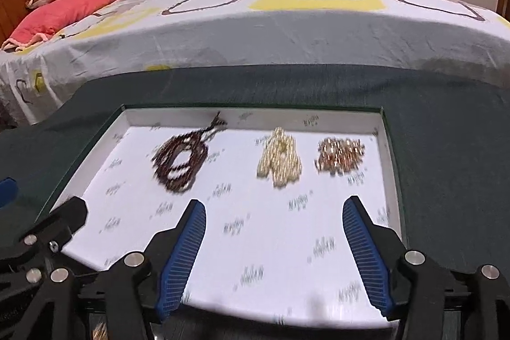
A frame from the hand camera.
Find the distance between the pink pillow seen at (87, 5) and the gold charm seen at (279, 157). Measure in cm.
Best guess: 132.3 centimetres.
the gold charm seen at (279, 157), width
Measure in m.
Something like 0.039 metres.
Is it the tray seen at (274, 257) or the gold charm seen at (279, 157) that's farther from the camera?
The gold charm is further.
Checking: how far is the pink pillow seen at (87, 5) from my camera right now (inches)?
Looks like 38.9 inches.
